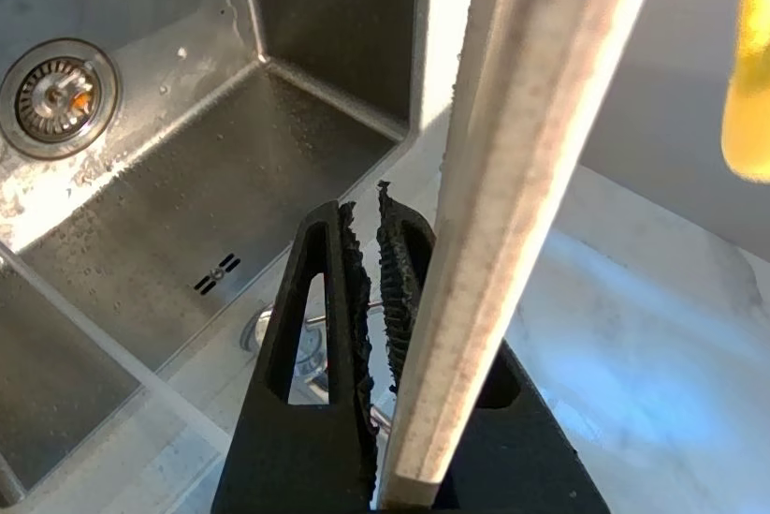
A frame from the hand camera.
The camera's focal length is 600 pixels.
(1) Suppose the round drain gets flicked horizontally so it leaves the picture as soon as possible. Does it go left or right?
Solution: Left.
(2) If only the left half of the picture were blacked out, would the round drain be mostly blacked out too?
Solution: Yes.
